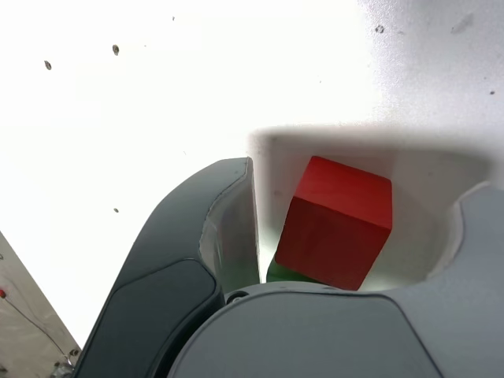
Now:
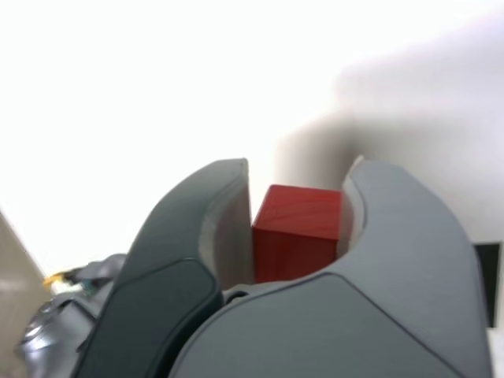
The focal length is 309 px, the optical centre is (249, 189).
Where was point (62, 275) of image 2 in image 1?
out of view
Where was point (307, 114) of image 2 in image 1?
out of view
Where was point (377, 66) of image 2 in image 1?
out of view
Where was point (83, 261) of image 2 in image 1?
out of view
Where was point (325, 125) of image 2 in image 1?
out of view
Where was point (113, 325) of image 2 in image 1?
on the gripper
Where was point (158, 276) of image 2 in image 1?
on the gripper
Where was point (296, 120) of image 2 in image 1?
out of view
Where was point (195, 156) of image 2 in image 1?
out of view
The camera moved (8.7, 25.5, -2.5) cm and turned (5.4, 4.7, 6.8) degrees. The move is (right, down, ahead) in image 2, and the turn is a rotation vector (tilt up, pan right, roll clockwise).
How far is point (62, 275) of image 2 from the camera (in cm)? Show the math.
Same point in image 1: out of view, so can't triangulate
Estimated depth ~ 41.8 cm
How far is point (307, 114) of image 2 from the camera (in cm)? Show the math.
Same point in image 1: out of view, so can't triangulate
Estimated depth ~ 25.4 cm
